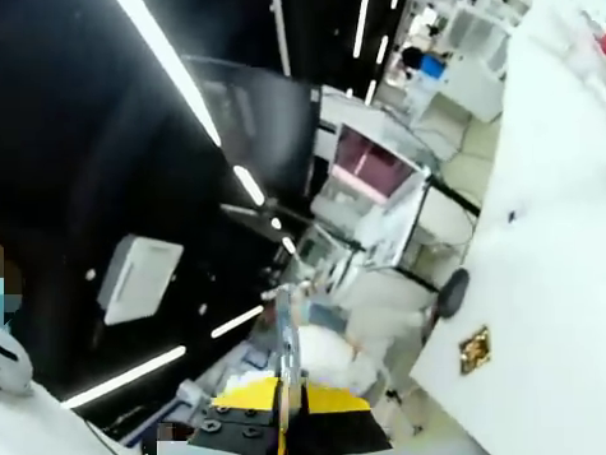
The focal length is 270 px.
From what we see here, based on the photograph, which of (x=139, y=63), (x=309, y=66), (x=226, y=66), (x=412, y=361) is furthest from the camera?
(x=309, y=66)

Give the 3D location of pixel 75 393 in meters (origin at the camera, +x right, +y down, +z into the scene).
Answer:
(-2.726, 1.913, 1.903)

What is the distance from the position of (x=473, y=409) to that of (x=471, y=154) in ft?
10.113

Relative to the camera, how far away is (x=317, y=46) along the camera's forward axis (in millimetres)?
3643

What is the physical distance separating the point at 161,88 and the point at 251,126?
6.088 feet

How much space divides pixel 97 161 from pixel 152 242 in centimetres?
93.8

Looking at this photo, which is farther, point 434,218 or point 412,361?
point 434,218

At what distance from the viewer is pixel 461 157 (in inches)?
113.19

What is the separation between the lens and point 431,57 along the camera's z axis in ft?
6.950

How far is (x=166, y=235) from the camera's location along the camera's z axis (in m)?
2.860

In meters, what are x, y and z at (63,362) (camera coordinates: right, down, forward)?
(-2.572, 1.371, 1.754)

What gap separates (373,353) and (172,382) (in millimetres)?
4352

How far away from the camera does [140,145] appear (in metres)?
2.041

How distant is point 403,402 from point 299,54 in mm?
4226

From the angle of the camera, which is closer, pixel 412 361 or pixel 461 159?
pixel 412 361

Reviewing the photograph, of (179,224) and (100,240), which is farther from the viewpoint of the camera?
(179,224)

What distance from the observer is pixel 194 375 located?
4.342 metres

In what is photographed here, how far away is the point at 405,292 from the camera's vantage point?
62.99 inches

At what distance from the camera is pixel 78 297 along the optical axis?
1874 millimetres

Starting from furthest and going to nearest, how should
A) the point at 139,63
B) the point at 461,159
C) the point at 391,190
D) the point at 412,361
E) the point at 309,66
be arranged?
the point at 309,66
the point at 461,159
the point at 139,63
the point at 412,361
the point at 391,190

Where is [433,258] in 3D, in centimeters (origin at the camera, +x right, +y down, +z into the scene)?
(115.0, 24.3, 218.3)

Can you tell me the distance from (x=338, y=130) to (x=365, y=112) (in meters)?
3.877

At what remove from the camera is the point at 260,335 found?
5.031m
